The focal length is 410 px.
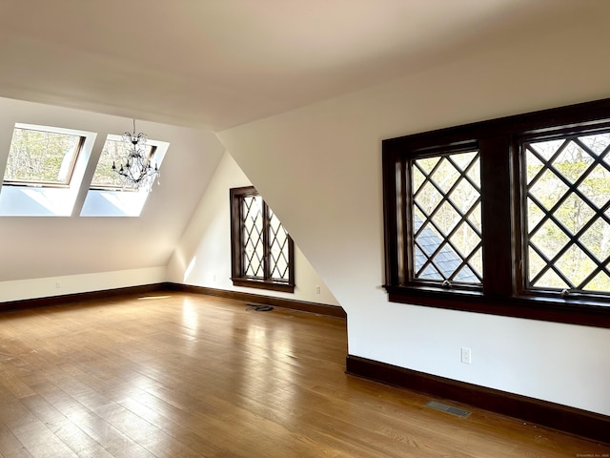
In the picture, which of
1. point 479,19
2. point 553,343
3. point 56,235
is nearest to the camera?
point 479,19

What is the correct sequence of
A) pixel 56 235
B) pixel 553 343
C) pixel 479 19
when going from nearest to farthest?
pixel 479 19 → pixel 553 343 → pixel 56 235

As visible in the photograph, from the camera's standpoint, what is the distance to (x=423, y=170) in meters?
3.09

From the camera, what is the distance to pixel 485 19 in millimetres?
2082

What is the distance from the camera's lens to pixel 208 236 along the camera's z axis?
7465mm

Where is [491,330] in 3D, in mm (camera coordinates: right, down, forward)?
(1222, 665, 2697)

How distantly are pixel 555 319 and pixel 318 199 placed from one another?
6.34 feet

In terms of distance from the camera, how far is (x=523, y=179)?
259cm

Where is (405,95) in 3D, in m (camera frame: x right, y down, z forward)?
(0.73, -0.96, 2.97)

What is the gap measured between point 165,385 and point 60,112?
139 inches

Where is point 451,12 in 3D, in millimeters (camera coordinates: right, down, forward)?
(710, -1047, 1996)

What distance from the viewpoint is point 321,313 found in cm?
569

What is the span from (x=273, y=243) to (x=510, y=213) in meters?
4.26

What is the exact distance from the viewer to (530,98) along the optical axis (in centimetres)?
245

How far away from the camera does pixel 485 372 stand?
8.98ft

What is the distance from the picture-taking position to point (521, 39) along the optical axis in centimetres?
237

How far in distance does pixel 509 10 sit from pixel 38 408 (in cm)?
385

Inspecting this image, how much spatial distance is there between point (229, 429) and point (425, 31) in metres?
2.59

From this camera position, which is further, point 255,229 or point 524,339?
point 255,229

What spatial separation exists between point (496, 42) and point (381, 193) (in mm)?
1237

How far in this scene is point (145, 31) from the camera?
2.09m

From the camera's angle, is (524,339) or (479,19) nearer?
(479,19)

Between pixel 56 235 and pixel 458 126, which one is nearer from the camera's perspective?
pixel 458 126
